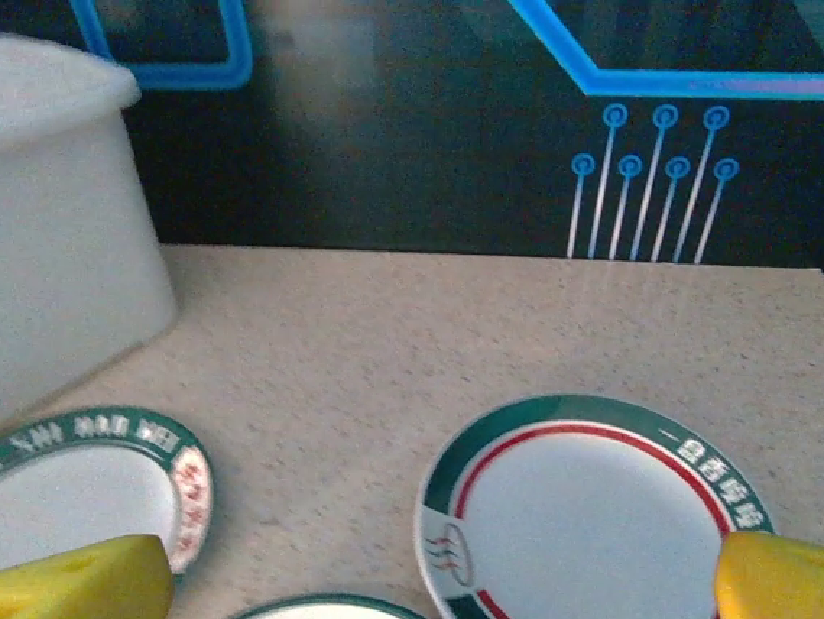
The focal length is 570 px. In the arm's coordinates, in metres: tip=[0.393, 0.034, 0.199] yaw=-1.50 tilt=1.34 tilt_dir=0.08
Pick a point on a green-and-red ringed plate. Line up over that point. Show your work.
Green-and-red ringed plate: pixel (590, 543)
Going straight down, the gripper lands: below the picture
Gap right in the picture ≈ 0.076 m
Gap up in the picture ≈ 0.114 m
Picture right, in the arm's axes = (cos(yaw), sin(yaw)) = (cos(-1.50), sin(-1.50)) = (0.071, -0.997)
Picture up, in the arm's axes = (-sin(yaw), cos(yaw)) = (0.997, 0.071)
Move = gap right × picture right + gap up × picture up = 0.076 × (0.071, -0.997) + 0.114 × (0.997, 0.071) = (0.119, -0.068) m
Target = tip + move = (0.393, 0.034) + (0.119, -0.068) = (0.512, -0.034) m
Distance to move = √(0.119² + (-0.068)²) = 0.137 m
Lined up before the move (within 0.02 m)? 0.137 ≥ 0.02, so no
